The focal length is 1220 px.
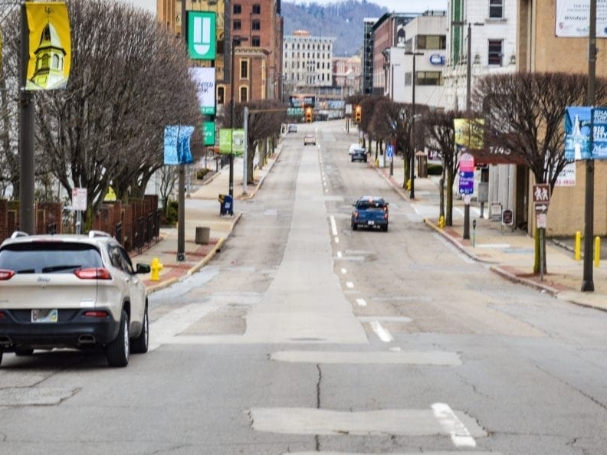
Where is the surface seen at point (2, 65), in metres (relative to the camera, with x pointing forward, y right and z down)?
(35.60, -8.75, -4.72)

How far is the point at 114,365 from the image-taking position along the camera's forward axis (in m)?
15.9

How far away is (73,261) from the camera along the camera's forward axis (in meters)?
15.4

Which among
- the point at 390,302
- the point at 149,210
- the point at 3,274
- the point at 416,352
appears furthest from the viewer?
the point at 149,210

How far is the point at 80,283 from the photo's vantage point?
15252mm

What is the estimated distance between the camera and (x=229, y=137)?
75.8 meters

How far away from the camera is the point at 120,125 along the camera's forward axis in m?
40.8

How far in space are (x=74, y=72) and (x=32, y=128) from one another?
60.0ft

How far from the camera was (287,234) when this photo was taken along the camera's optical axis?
63251 millimetres

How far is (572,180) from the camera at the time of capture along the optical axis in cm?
5359

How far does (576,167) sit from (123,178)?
2214 centimetres

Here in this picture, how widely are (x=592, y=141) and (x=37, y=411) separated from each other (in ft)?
83.1

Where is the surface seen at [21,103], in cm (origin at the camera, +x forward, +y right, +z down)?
(2114, -487, -214)

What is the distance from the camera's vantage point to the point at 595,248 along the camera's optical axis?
49.8 metres

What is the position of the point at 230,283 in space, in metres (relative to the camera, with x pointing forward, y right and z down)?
(39.78, -2.38, 1.81)

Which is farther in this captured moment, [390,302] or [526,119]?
[526,119]

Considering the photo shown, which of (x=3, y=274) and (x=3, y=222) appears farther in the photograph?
(x=3, y=222)

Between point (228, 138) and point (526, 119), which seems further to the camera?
point (228, 138)

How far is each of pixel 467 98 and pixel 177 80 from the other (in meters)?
13.4

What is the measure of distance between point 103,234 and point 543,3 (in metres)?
45.5

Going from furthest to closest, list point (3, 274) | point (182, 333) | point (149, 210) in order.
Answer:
point (149, 210) > point (182, 333) > point (3, 274)

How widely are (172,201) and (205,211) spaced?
3.98m

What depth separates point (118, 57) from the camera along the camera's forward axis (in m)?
41.3
